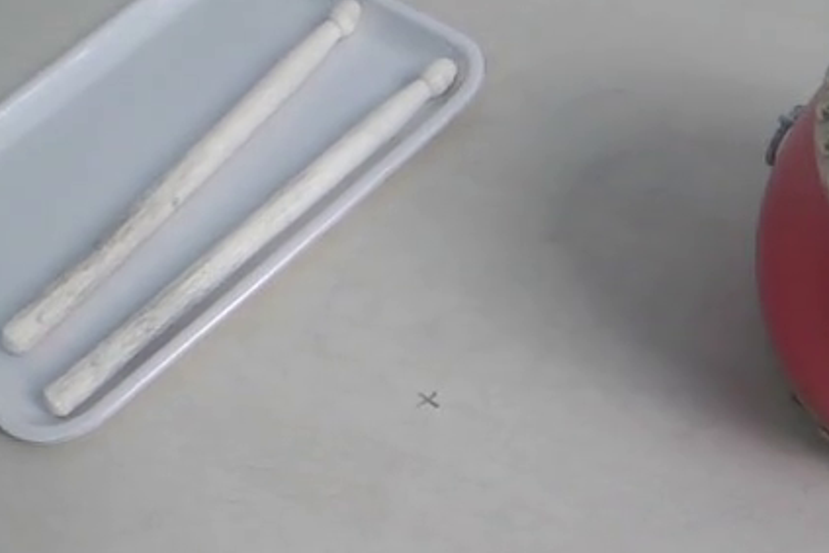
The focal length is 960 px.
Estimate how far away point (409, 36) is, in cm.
44.8
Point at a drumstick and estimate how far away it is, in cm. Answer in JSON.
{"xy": [382, 126], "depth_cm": 41.7}
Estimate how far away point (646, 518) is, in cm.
31.4
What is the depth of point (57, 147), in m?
0.470
